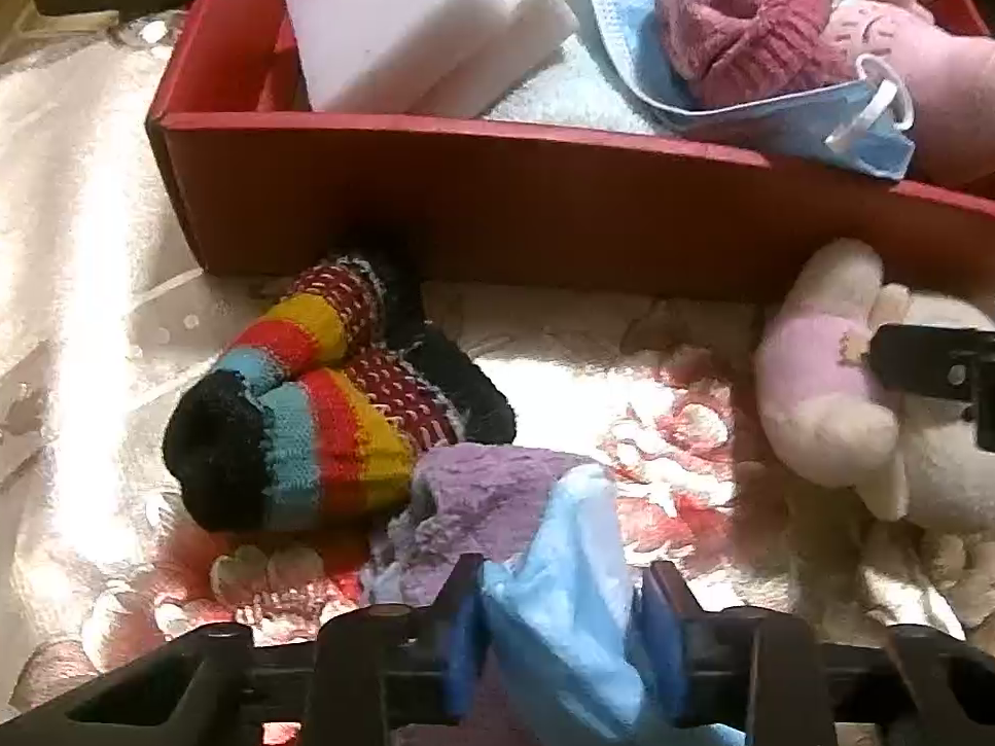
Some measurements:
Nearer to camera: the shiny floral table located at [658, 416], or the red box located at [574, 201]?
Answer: The red box
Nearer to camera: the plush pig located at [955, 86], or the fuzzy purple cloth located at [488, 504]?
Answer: The fuzzy purple cloth
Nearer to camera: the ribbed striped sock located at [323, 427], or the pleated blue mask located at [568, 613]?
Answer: The pleated blue mask
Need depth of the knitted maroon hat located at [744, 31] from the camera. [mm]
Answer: 189 mm
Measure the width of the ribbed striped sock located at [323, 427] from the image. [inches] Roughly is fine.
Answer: 2 in
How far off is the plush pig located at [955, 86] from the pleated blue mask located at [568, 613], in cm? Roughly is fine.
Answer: 19 cm
